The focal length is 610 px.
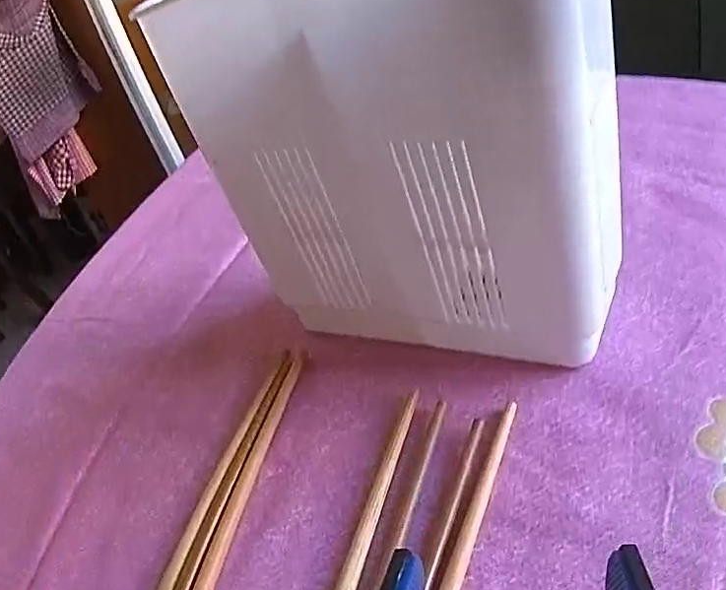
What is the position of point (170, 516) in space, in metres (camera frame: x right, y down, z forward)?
(-0.081, 0.083, 0.225)

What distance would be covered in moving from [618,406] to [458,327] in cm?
6.4

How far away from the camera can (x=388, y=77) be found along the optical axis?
0.16m

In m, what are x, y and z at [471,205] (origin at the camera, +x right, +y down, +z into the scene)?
(0.031, -0.027, 0.175)

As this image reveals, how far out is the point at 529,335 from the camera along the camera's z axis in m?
0.21

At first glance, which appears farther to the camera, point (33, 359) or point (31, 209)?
point (31, 209)

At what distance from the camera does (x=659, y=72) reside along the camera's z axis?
5.203 ft

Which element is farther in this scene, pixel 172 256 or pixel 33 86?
pixel 33 86

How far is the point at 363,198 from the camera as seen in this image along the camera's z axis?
0.638 feet

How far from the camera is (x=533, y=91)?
13.9cm

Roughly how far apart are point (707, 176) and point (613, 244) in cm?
11.8

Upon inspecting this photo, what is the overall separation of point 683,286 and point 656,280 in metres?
0.01

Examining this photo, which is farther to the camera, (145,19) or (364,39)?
(145,19)

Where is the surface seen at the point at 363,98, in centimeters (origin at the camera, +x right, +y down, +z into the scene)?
(-0.2, -5.5, 16.4)

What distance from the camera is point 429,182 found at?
17.7 centimetres

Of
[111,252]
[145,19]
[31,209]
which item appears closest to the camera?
[145,19]

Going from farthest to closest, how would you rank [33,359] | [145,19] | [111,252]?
1. [111,252]
2. [33,359]
3. [145,19]

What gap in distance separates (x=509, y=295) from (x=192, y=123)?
12.6 cm

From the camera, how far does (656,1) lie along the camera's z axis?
1435mm

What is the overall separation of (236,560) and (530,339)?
13.2 centimetres

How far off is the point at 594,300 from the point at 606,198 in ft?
0.11

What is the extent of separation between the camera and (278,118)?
7.27 inches

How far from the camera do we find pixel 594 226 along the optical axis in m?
0.17
